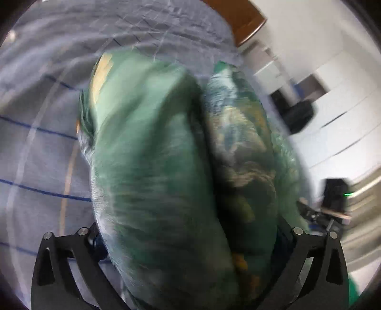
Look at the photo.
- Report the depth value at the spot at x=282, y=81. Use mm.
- Depth: 1289mm.
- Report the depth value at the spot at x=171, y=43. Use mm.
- Depth: 301mm.
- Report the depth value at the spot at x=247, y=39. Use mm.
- Depth: 1198mm.
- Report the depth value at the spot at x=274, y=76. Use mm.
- Depth: 1245mm.
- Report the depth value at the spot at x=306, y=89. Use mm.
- Depth: 1600mm.
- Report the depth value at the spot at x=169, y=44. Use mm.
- Depth: 291mm.
